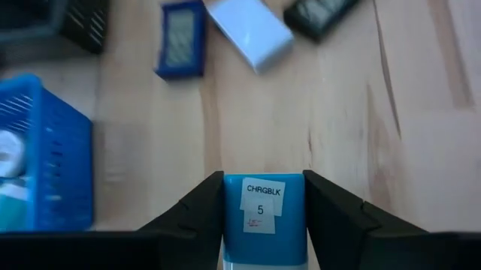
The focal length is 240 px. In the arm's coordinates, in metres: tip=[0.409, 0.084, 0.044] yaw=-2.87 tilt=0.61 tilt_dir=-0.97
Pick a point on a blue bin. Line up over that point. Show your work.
Blue bin: pixel (37, 115)
Going straight down, the gripper lands at: (265, 179)
Gap right in the image ≈ -0.137 m
Gap up in the image ≈ 0.040 m
Image right, in the arm's axes = (cos(yaw), sin(yaw)) = (cos(-2.87), sin(-2.87)) = (-0.963, -0.268)
Image up, in the arm's axes = (-sin(yaw), cos(yaw)) = (0.268, -0.963)
Move = gap right × image right + gap up × image up = -0.137 × (-0.963, -0.268) + 0.040 × (0.268, -0.963) = (0.143, -0.002) m
Target = tip + move = (0.409, 0.084) + (0.143, -0.002) = (0.552, 0.082) m
Length of the move = √(0.143² + (-0.002)²) = 0.143 m
Lined up to begin with (within 0.02 m)? 0.143 ≥ 0.02, so no
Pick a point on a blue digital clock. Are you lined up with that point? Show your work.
Blue digital clock: pixel (183, 51)
Going straight down, the gripper lands at: (265, 179)
Gap right in the image ≈ -0.064 m
Gap up in the image ≈ 0.098 m
Image right, in the arm's axes = (cos(yaw), sin(yaw)) = (cos(-2.87), sin(-2.87)) = (-0.963, -0.268)
Image up, in the arm's axes = (-sin(yaw), cos(yaw)) = (0.268, -0.963)
Move = gap right × image right + gap up × image up = -0.064 × (-0.963, -0.268) + 0.098 × (0.268, -0.963) = (0.088, -0.077) m
Target = tip + move = (0.409, 0.084) + (0.088, -0.077) = (0.497, 0.007) m
Length of the move = √(0.088² + (-0.077)²) = 0.117 m
Lined up (within 0.02 m)? 0.117 ≥ 0.02, so no
